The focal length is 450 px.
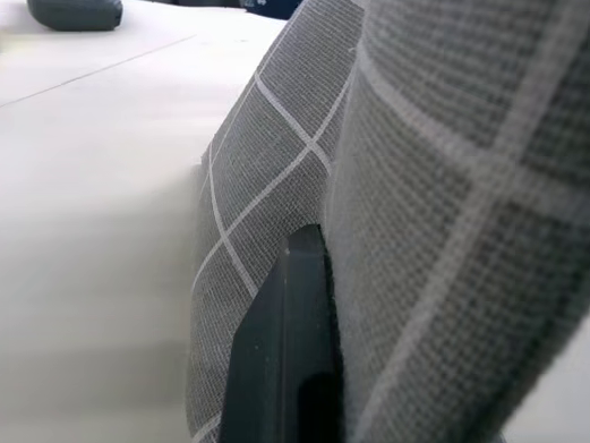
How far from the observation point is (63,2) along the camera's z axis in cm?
43.6

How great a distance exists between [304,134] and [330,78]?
0.046 feet

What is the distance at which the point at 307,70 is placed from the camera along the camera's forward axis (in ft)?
0.359

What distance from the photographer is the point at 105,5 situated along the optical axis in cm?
46.6

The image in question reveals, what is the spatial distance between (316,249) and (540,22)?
0.150 ft

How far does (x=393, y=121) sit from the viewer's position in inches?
2.45

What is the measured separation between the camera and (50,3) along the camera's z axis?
0.427 m

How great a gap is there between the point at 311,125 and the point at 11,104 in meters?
0.275

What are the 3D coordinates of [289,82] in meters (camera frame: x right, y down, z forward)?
(-0.002, -0.036, 0.115)

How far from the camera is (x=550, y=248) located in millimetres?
49

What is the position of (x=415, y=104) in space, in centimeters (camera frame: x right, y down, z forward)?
(1.6, -1.6, 6.0)

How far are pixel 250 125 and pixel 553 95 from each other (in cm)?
9.1

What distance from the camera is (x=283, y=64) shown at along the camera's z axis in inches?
4.66

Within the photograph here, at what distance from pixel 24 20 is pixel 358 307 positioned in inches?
23.06

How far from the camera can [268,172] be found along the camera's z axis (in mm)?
112

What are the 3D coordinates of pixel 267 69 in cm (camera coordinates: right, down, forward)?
(-0.8, -4.3, 12.4)

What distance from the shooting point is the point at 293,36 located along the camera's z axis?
117mm
